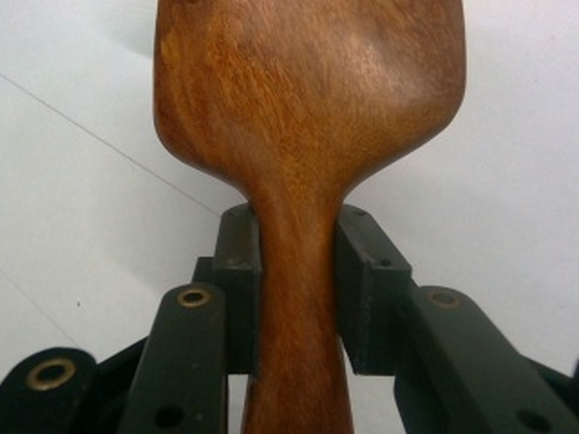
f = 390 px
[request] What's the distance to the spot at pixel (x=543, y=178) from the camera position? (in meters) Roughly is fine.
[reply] 0.21 meters, roughly.
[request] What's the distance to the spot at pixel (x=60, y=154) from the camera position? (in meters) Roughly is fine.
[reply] 0.23 meters, roughly.
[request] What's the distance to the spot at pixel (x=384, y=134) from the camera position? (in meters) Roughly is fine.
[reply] 0.09 meters, roughly.
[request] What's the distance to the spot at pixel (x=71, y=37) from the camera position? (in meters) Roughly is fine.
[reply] 0.29 meters, roughly.
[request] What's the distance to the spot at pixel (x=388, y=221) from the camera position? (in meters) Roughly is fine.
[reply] 0.20 meters, roughly.
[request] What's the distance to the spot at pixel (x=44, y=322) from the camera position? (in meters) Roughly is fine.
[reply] 0.19 meters, roughly.
